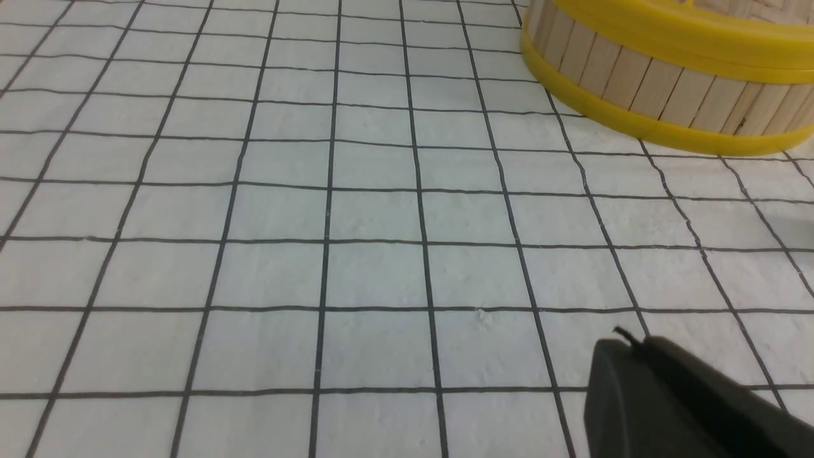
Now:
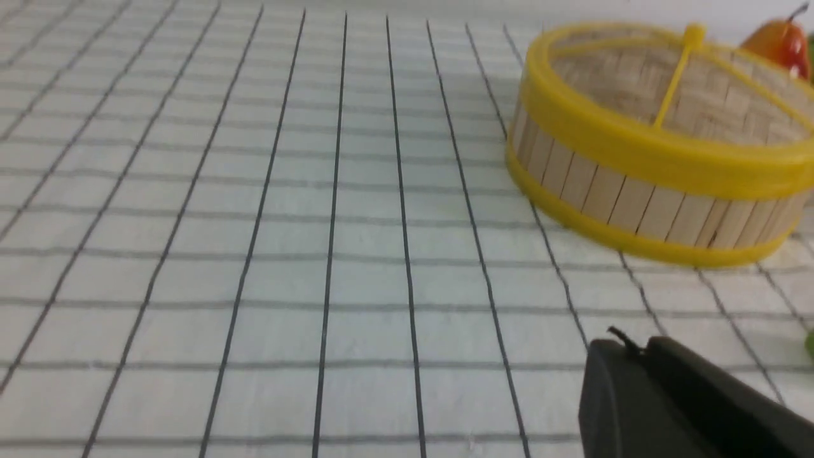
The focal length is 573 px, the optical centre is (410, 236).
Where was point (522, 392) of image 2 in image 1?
[534, 272]
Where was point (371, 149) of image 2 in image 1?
[374, 36]
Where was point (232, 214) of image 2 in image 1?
[227, 99]
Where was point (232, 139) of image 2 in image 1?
[225, 24]
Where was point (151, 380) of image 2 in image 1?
[148, 254]
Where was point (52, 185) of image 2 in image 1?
[34, 66]
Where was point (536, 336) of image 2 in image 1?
[550, 218]
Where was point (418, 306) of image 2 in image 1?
[426, 190]
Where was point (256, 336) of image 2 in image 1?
[257, 215]
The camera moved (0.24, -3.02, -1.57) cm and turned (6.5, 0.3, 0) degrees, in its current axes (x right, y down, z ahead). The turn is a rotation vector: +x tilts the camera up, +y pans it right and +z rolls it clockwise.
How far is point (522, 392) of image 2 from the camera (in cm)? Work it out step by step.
Same point in image 1: (534, 272)
Lens distortion: small
Corrected for the turn = (534, 272) rotated by (-6.5, -0.3, 0) degrees = (533, 338)
Disparity in y = 338 − 392 = -54 px
Pixels from centre = 338 − 236 = 102 px
Depth = (focal length × move down − pixels from centre × move ahead) ÷ disparity = (573 × (-3.02) − 102 × (-1.57)) ÷ (-54) = (-1730.46 − (-160.14)) ÷ (-54) = -1570.32 ÷ (-54) = 29.1 cm
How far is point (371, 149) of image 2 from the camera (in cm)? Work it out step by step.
Same point in image 1: (374, 36)
Lens distortion: small
Corrected for the turn = (374, 36) rotated by (-6.5, -0.3, 0) degrees = (372, 106)
Disparity in y = 106 − 149 = -43 px
Pixels from centre = 106 − 236 = -130 px
Depth = (focal length × move down − pixels from centre × move ahead) ÷ disparity = (573 × (-3.02) − (-130) × (-1.57)) ÷ (-43) = (-1730.46 − 204.1) ÷ (-43) = -1934.56 ÷ (-43) = 45.0 cm
